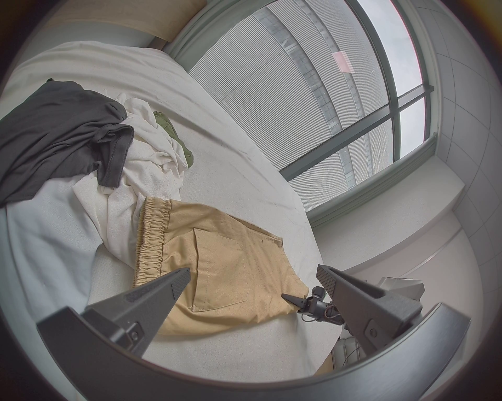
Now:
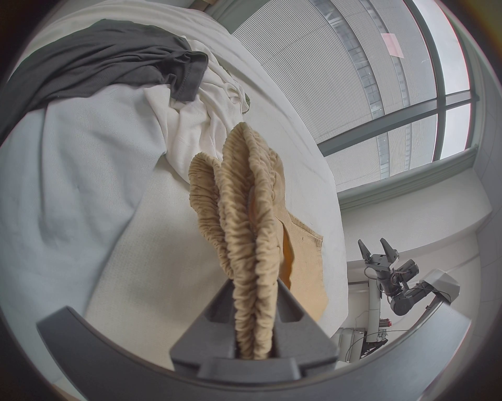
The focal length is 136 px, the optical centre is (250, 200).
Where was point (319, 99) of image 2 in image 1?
[276, 129]
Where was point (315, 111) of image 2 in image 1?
[274, 140]
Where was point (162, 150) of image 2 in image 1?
[97, 243]
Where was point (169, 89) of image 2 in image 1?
[96, 178]
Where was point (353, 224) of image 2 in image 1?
[327, 238]
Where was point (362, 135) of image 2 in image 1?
[321, 155]
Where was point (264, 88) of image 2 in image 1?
[215, 130]
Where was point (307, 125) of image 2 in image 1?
[268, 154]
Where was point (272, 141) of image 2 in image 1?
[221, 189]
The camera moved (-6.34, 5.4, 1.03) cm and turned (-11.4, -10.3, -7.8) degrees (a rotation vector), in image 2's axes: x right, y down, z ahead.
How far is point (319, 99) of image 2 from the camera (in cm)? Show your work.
Match in image 1: (276, 129)
Lens distortion: too large to triangulate
Depth ≈ 91.7 cm
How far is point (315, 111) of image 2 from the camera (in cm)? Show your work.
Match in image 1: (274, 140)
Lens distortion: too large to triangulate
Depth ≈ 101.2 cm
